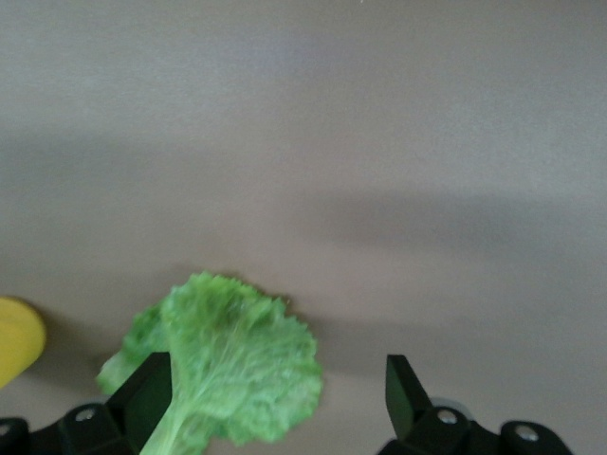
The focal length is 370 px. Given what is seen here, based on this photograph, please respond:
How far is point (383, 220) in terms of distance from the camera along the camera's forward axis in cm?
20.4

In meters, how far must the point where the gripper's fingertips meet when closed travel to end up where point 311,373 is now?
0.059

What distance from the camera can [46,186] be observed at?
0.200 metres

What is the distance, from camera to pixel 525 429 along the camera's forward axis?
9.5 cm

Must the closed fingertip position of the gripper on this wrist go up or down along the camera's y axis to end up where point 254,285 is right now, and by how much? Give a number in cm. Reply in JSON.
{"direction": "up", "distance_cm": 2.7}

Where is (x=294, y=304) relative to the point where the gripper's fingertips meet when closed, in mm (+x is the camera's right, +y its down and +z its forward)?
(4, -15, 51)

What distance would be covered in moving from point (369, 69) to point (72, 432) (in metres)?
0.189

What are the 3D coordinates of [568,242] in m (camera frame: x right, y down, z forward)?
(0.150, 0.007, 0.207)

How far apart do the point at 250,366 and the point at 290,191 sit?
10.1 cm

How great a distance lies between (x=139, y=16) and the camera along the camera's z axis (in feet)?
0.598

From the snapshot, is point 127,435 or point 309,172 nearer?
point 127,435

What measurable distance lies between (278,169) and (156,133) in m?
0.067

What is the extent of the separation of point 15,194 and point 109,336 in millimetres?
95

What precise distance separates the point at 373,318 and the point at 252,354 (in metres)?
0.073

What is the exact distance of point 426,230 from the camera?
0.675 ft

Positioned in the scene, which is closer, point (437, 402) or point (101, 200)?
point (101, 200)

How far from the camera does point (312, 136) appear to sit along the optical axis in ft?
0.639

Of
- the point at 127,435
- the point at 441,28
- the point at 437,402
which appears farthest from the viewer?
the point at 437,402

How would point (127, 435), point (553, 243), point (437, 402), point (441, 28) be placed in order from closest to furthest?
point (127, 435)
point (441, 28)
point (553, 243)
point (437, 402)

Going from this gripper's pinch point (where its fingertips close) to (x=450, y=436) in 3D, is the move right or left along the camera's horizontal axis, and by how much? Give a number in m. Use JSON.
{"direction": "right", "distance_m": 0.049}

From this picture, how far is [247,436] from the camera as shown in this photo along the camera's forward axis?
0.227 m

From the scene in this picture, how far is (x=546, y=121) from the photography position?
0.633 feet

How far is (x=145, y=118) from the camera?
0.632 ft

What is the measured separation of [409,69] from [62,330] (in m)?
0.247

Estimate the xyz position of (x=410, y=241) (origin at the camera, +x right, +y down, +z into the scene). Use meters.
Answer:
(0.059, 0.007, 0.207)

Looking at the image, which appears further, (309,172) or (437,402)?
(437,402)

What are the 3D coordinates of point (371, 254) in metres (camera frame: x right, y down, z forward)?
(0.037, 0.014, 0.209)
